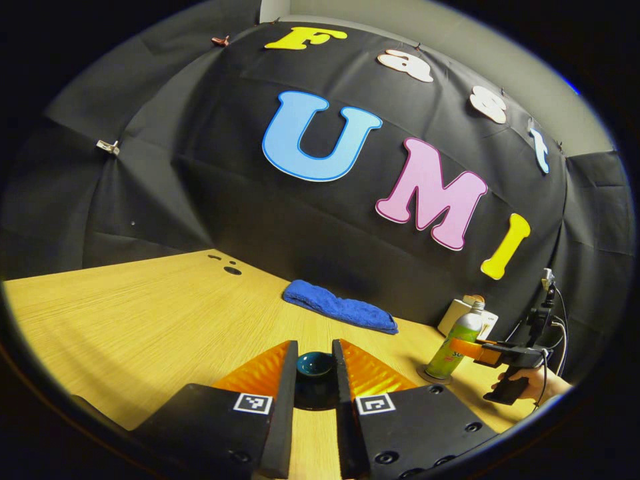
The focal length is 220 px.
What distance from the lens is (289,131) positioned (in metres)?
0.57

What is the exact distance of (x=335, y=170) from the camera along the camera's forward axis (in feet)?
1.95

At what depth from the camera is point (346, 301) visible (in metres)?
0.63

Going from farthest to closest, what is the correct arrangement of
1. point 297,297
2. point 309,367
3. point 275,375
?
point 297,297 > point 309,367 > point 275,375

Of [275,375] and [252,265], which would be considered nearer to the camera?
[275,375]

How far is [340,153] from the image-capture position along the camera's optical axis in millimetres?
590

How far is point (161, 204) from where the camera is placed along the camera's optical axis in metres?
0.55

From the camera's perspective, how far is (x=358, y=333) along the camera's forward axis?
0.45m

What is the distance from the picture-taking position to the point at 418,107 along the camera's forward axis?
1.878 feet

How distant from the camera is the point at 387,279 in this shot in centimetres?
64.3

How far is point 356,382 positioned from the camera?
0.08 meters

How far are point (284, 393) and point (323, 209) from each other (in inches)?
22.80

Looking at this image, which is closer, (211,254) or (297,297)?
(297,297)

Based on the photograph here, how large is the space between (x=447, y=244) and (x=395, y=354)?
42.6cm

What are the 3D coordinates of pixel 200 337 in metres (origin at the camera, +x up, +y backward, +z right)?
(-0.151, -0.232, -0.165)

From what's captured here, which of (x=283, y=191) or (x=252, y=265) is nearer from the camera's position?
(x=283, y=191)

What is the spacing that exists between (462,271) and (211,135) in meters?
0.99

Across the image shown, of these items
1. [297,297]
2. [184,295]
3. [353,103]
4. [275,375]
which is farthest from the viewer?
[353,103]

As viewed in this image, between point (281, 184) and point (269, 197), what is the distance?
58mm

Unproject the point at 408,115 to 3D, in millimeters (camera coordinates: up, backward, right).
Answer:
(493, -578, 308)

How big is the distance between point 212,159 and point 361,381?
0.72 metres

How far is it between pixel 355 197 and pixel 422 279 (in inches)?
14.59

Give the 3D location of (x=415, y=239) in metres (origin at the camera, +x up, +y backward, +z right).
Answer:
(0.003, -0.616, 0.295)
